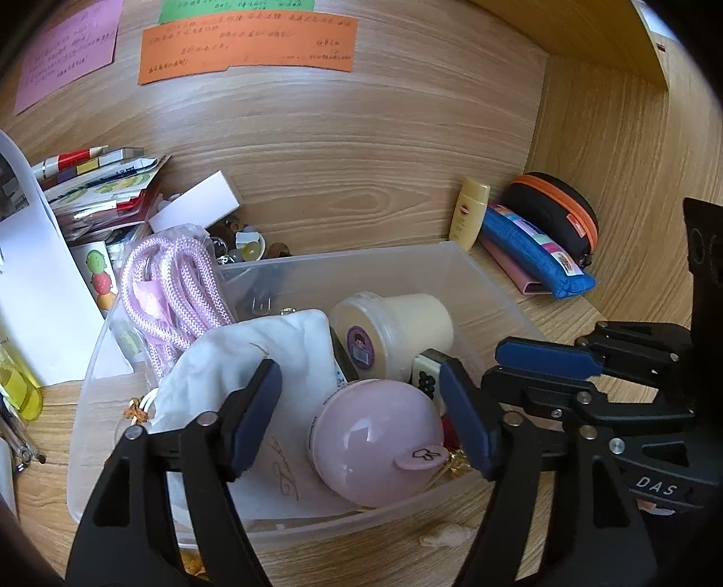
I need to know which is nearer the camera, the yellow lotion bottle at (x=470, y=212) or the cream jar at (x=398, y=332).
Of the yellow lotion bottle at (x=470, y=212) and the cream jar at (x=398, y=332), the camera is closer to the cream jar.

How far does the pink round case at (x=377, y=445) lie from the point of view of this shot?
The pink round case at (x=377, y=445) is at a depth of 9.4 cm.

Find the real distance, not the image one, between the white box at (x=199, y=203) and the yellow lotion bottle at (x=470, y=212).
A straight line from the white box at (x=199, y=203) to the yellow lotion bottle at (x=470, y=212) would be 30.7 cm long.

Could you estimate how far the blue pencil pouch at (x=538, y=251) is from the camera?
The image puts the blue pencil pouch at (x=538, y=251) at a depth of 27.7 cm.

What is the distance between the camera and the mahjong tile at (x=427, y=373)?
Seen from the camera, the mahjong tile at (x=427, y=373) lies at a depth of 14.7 cm.

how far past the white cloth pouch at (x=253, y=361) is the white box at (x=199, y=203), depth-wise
The depth of the white box at (x=199, y=203) minus the depth of the white cloth pouch at (x=253, y=361) comes out to 6.1 cm.

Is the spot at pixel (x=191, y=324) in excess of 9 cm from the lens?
Yes

